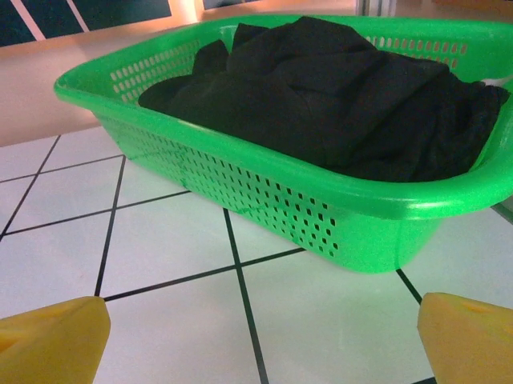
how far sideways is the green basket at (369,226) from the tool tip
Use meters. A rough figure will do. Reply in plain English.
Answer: Measured left/right from the fingertips, the green basket at (369,226) sits 0.05 meters to the right.
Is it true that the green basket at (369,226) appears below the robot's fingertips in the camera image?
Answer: No.
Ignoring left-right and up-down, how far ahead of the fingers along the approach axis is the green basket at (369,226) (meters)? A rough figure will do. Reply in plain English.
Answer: The axial distance from the jaws to the green basket at (369,226) is 0.06 meters.
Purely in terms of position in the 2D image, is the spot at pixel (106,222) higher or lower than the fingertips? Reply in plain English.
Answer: In the 2D image, the spot at pixel (106,222) appears higher than the fingertips.
